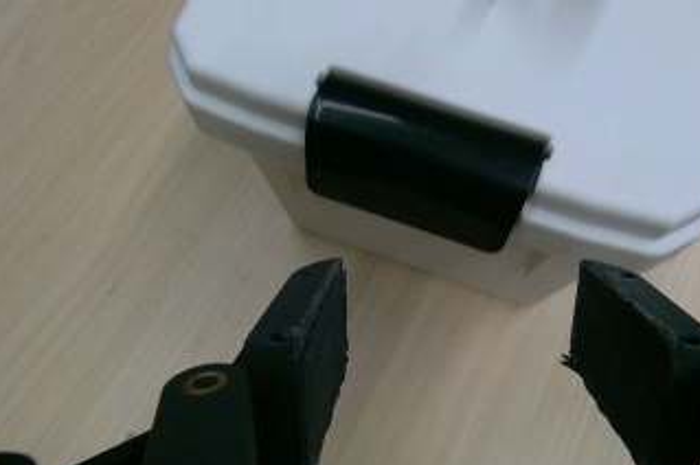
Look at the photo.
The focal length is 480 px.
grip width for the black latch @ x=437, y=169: 0.04 m
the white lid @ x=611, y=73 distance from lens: 0.14 m
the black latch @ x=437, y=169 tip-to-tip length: 0.06 m
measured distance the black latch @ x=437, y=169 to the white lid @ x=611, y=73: 0.06 m
